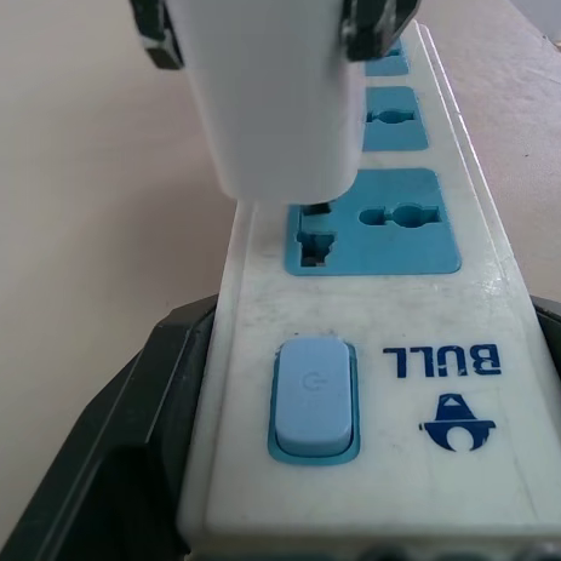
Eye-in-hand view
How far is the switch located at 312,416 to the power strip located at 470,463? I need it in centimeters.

2.3 cm.

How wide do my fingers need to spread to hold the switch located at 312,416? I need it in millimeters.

11 mm.

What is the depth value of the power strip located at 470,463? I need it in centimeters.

6.6 cm.

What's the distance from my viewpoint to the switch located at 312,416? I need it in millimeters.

70 mm.

